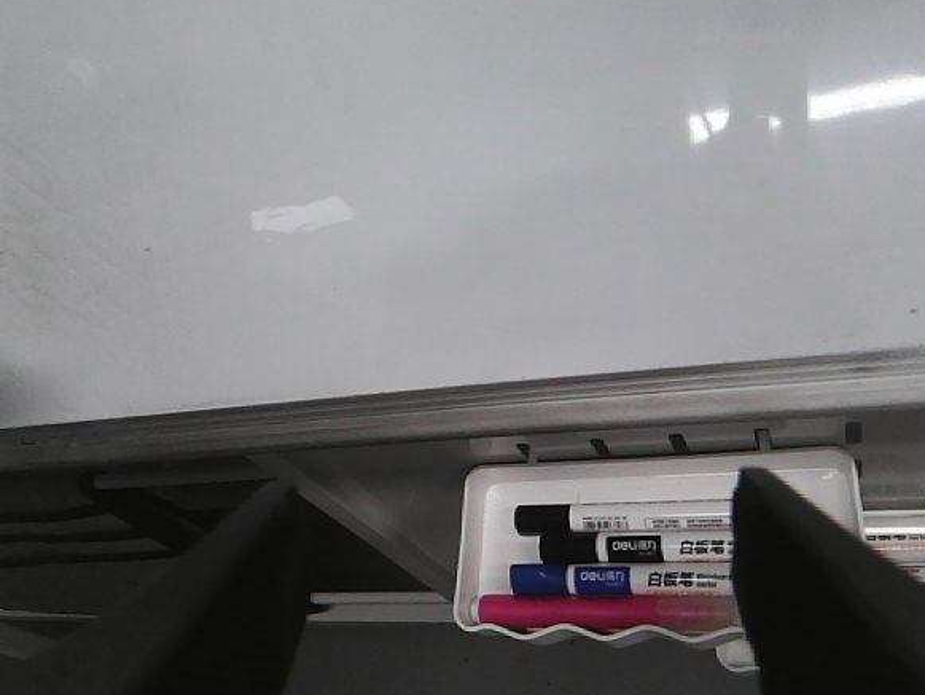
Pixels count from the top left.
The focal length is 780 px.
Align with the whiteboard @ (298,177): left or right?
Left.
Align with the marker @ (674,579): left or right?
Right.
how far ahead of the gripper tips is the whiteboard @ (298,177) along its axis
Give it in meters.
Around 0.182 metres.
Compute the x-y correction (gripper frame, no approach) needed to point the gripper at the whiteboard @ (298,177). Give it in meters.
0.076 metres left, then 0.020 metres up.
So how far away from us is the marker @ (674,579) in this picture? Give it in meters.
Around 0.381 metres.
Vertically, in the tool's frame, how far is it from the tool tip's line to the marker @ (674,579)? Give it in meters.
0.181 metres down.
